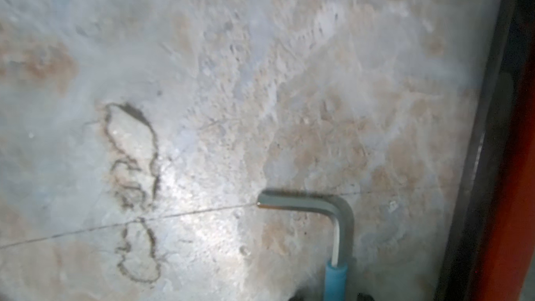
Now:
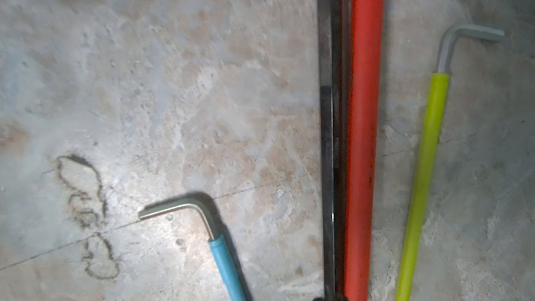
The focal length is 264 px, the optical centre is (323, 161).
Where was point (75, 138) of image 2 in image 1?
[135, 81]
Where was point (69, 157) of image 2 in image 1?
[122, 106]
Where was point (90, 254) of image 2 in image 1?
[127, 245]
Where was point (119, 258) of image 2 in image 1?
[163, 257]
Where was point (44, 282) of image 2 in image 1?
[65, 271]
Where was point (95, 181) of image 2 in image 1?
[150, 147]
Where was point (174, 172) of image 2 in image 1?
[256, 152]
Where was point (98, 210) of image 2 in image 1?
[147, 187]
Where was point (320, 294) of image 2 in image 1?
out of view
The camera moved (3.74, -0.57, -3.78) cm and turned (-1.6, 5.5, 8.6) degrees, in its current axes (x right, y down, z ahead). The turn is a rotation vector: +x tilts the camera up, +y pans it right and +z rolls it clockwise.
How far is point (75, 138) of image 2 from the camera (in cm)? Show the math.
Same point in image 1: (135, 81)
Lens distortion: small
Without the rotation = (135, 81) rotated by (1.6, -5.5, -8.6) degrees = (80, 100)
Parallax in y = 100 - 138 = -38 px
Pixels from centre = 100 - 161 = -61 px
Depth = (focal length * move down - pixels from centre * move ahead) / parallax = (264 * (-0.57) - (-61) * (-3.78)) / (-38) = (-150.48 - 230.58) / (-38) = -381.06 / (-38) = 10.0 cm
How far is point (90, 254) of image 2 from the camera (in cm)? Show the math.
Same point in image 1: (127, 245)
Lens distortion: small, but non-square pixels can throw off triangulation
Depth ≈ 11.9 cm
